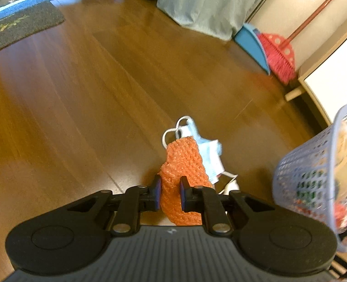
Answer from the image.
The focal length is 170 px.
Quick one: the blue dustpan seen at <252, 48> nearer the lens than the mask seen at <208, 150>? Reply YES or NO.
NO
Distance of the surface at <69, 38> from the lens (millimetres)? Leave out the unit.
310
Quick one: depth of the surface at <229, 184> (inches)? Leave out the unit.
11.4
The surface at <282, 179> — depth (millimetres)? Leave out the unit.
290
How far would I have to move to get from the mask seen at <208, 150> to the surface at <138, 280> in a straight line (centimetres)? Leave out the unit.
23.6
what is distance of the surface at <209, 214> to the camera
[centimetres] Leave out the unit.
7.1
